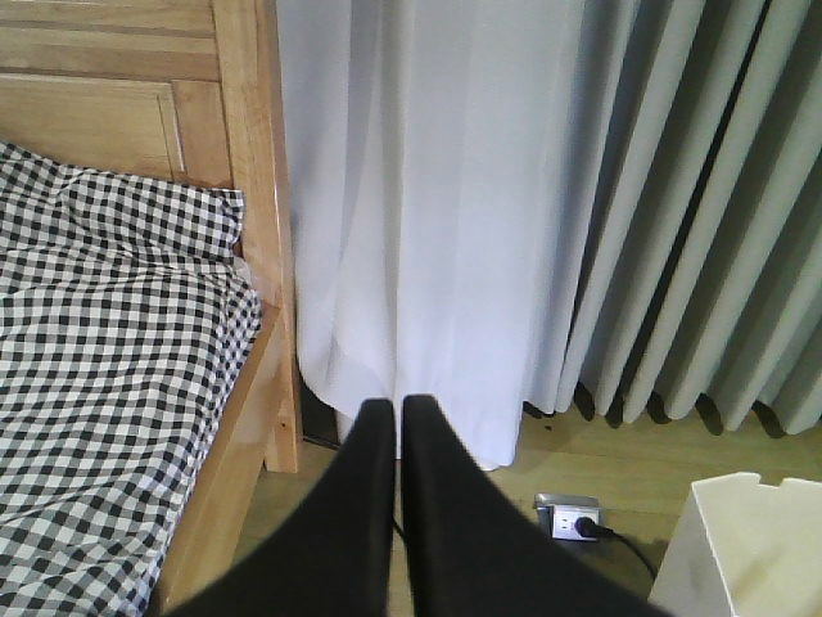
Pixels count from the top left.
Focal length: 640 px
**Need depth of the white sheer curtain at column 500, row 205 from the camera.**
99.1 cm

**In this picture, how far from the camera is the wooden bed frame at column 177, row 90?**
84.1 cm

